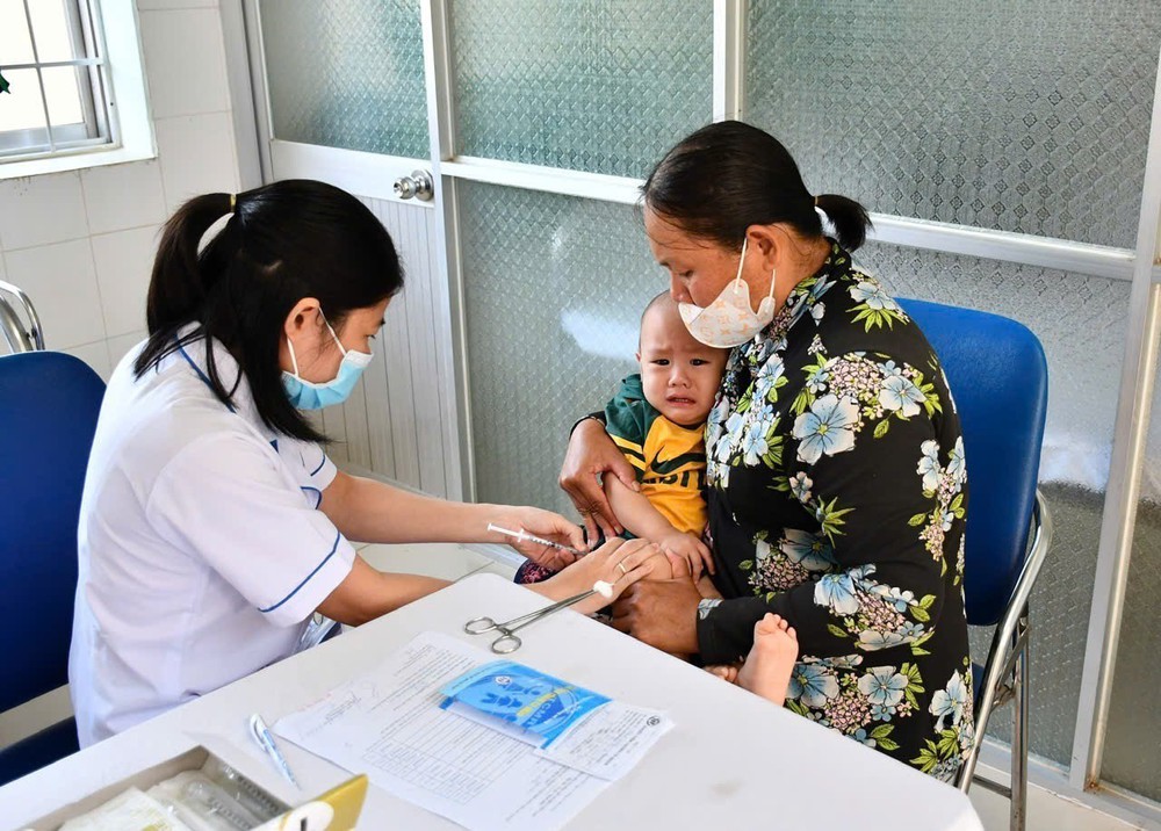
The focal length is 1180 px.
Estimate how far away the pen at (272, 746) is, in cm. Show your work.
Opposite edges: (254, 714), (297, 787)
Physical size across the line of sight ≈ 8.3 cm
Size in the image = √((297 - 254)² + (787 - 714)²) = 85 px
Depth = focal length · physical size / size in the image = 1180 · 8.3 / 85 = 115.2 cm
